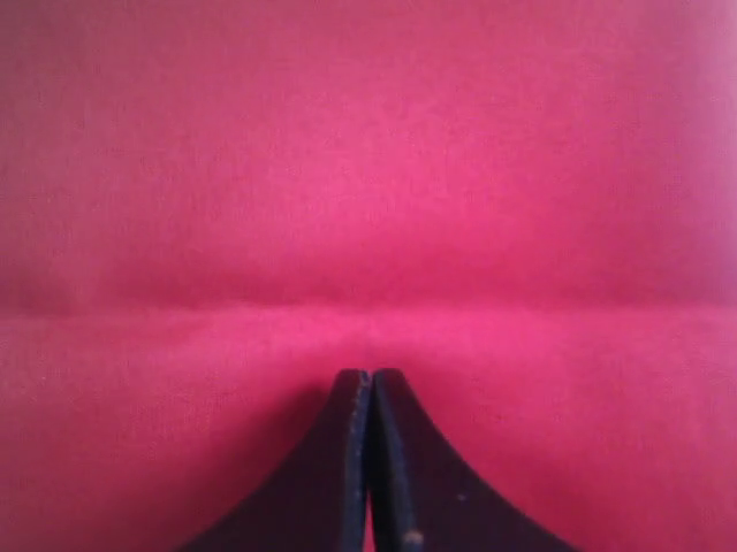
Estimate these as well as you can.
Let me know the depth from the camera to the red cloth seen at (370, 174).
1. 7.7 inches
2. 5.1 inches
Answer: 2
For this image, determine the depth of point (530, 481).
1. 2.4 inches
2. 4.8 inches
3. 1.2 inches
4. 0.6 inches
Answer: 2
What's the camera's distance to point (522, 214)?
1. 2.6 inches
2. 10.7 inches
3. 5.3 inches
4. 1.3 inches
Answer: 3
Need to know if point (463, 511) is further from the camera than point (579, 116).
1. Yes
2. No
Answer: 2
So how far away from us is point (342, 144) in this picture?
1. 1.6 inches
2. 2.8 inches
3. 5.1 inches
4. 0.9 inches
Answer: 3
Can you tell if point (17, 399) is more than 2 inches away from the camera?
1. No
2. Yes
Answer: 2
